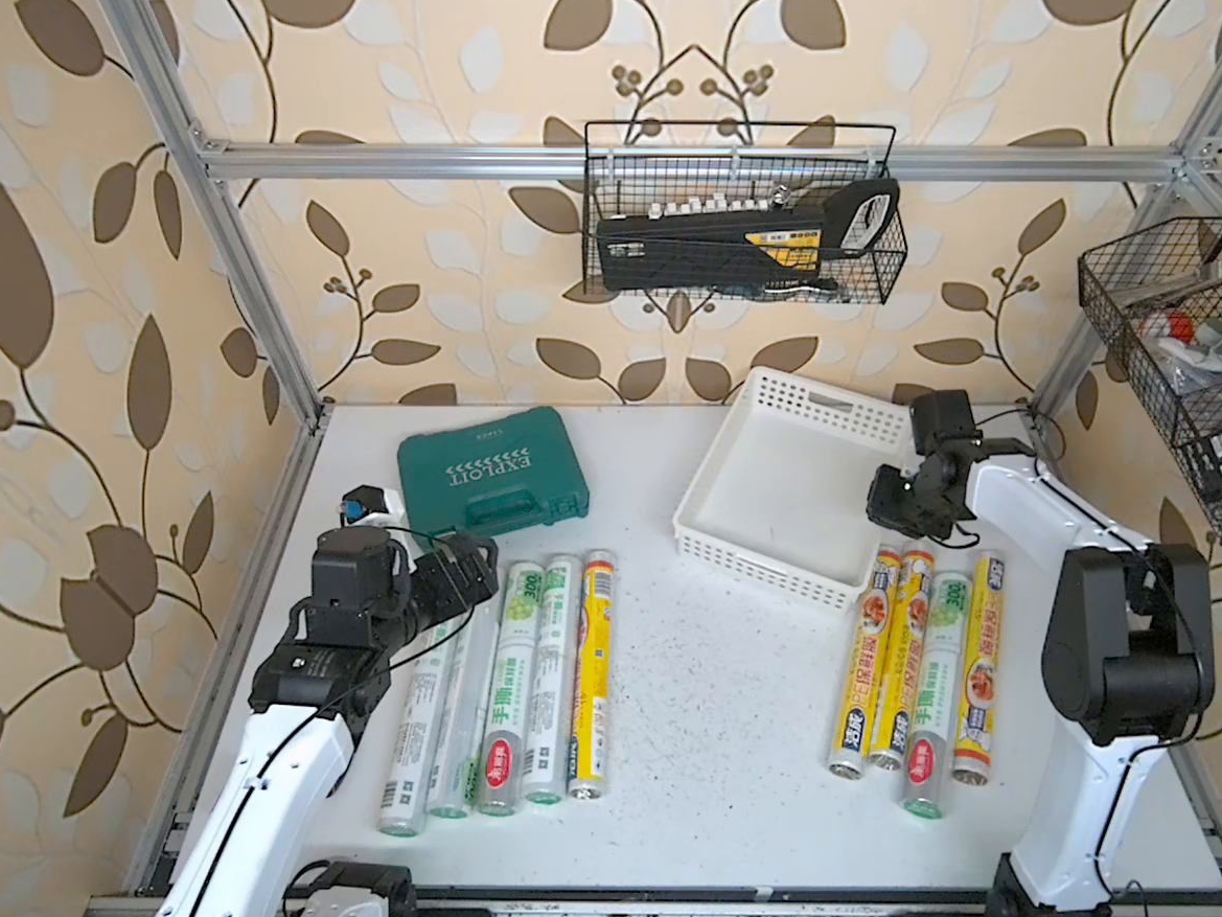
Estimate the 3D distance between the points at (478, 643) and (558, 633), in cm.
9.9
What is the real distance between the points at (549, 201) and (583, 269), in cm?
18.8
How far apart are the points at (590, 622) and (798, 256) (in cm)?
49.3
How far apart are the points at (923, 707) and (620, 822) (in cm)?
36.5
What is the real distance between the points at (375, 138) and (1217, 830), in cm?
126.3
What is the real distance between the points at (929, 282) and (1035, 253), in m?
0.138
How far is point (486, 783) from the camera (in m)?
0.822
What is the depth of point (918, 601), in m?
0.967
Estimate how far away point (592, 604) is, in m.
0.966
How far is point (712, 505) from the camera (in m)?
1.103
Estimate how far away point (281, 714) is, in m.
0.526
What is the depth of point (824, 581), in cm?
94.8
